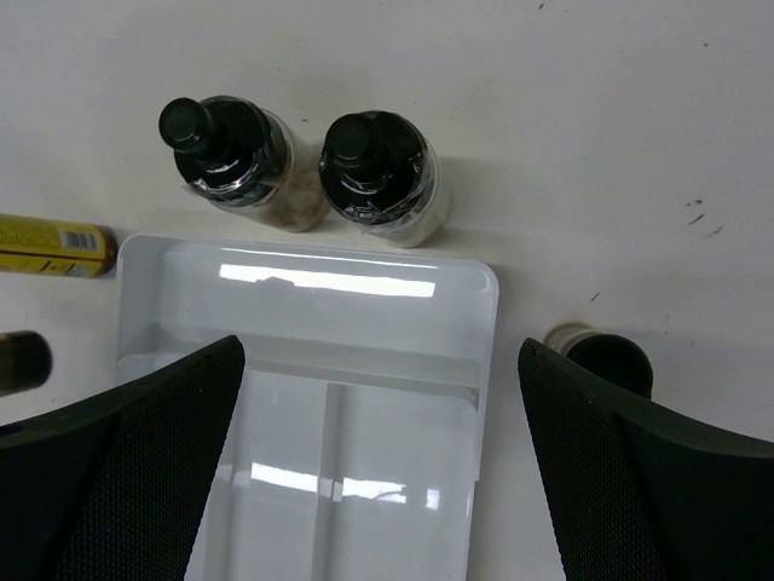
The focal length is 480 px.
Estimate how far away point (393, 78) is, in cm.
34.6
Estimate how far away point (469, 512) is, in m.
0.328
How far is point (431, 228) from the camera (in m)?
0.313
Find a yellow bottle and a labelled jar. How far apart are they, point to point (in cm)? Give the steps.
Yellow bottle: pixel (39, 247), depth ≈ 32.0 cm
Labelled jar: pixel (240, 157), depth ≈ 24.6 cm
Difference in the image plane ≈ 16.7 cm
Depth difference = 32.0 − 24.6 = 7.4 cm
Distance = √(difference in the image plane² + depth difference²) = √(16.7² + 7.4²) = 18.3 cm
